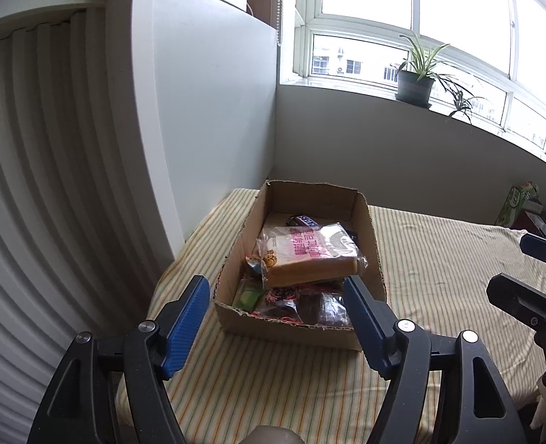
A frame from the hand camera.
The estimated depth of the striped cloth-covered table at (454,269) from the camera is 31.6 centimetres.
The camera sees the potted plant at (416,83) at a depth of 60.0 centimetres.
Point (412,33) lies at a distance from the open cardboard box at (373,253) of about 154.2 centimetres.
